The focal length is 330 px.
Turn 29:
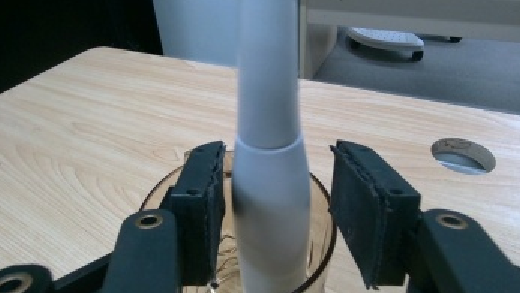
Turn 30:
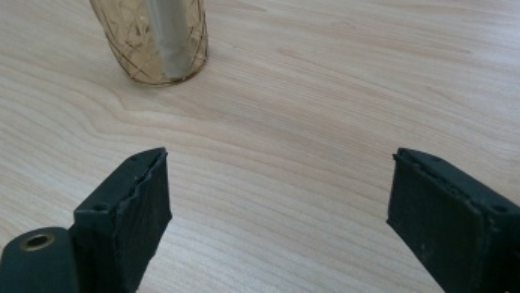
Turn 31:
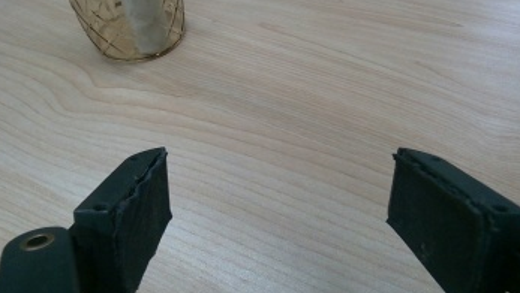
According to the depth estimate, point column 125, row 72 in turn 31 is twenty-two centimetres from the camera.
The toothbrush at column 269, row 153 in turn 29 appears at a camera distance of eight centimetres.
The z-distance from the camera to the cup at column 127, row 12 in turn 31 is twenty centimetres.
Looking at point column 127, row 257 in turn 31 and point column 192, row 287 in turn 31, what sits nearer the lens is point column 127, row 257 in turn 31.
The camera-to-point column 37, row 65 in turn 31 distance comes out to twenty-three centimetres.
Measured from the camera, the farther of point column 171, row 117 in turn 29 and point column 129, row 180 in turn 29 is point column 171, row 117 in turn 29.
